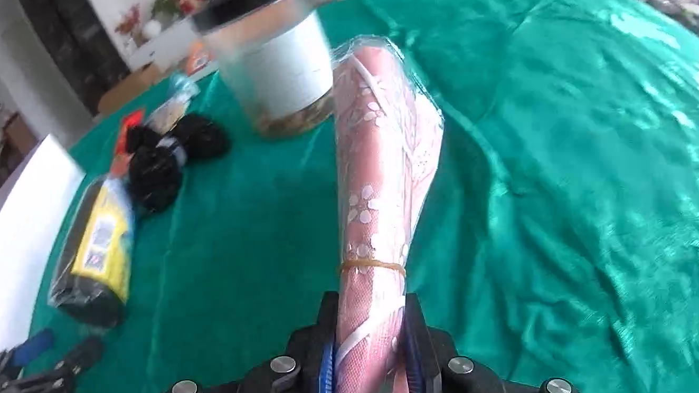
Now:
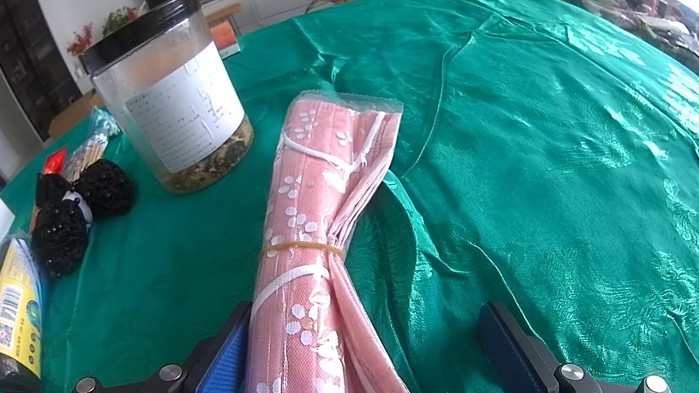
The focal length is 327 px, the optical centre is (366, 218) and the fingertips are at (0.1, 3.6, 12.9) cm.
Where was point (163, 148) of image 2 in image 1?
[268, 97]
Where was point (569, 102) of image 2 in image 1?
[611, 76]
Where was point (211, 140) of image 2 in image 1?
[309, 94]
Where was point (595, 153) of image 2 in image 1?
[631, 117]
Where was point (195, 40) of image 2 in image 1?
[298, 8]
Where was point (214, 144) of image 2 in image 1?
[312, 98]
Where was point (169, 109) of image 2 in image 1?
[274, 66]
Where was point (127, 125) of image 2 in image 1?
[233, 78]
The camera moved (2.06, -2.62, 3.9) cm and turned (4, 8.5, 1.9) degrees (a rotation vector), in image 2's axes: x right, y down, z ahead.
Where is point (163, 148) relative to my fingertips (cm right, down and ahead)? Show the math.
In image 1: (268, 97)
Lens distortion: too large to triangulate
Depth by eye ≈ 16.8 cm
Right of the camera ≈ -12.4 cm
Down from the camera ≈ -4.2 cm
From the fingertips = (right, down, depth) - fingertips = (-12.4, -4.2, 16.8) - (0.1, 3.6, 12.9) = (-12.5, -7.8, 3.9) cm
If I closed now, would that point be between the fingertips? no
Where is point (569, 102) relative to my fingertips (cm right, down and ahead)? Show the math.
In image 1: (611, 76)
Lens distortion: too large to triangulate
Depth by eye ≈ 19.8 cm
Right of the camera ≈ 15.2 cm
Down from the camera ≈ -8.6 cm
From the fingertips = (right, down, depth) - fingertips = (15.2, -8.6, 19.8) - (0.1, 3.6, 12.9) = (15.1, -12.2, 6.9) cm
If I closed now, would that point be between the fingertips? no
